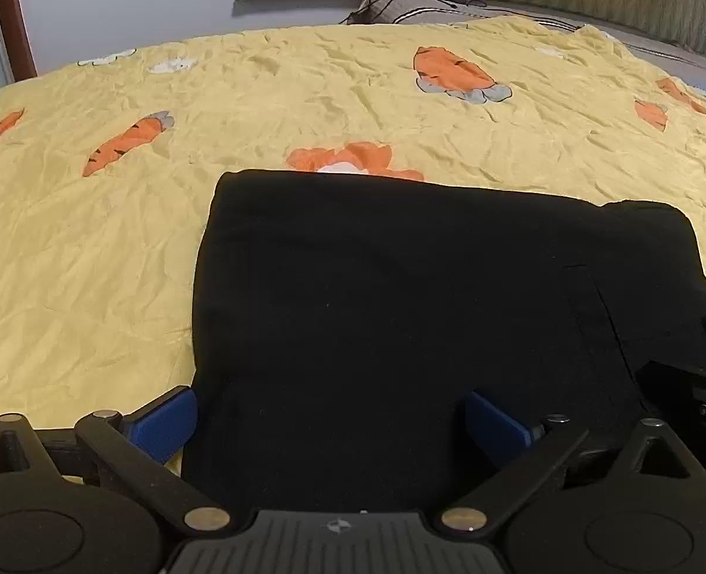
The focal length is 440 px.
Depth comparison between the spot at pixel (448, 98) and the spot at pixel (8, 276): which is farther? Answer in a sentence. The spot at pixel (448, 98) is the more distant one.
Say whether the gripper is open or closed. Open
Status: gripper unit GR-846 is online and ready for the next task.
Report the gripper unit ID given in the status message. The gripper unit ID is GR-846.
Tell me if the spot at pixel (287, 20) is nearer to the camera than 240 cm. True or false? true
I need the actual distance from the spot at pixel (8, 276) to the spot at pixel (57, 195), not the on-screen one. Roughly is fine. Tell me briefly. approx 9 cm
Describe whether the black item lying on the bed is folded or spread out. Neatly folded
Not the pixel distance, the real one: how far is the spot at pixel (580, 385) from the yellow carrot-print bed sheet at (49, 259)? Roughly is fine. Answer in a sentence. That's roughly 28 cm.
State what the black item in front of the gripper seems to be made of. Fabric
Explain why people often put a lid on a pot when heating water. A lid traps heat and steam, so the water boils faster and uses less energy.
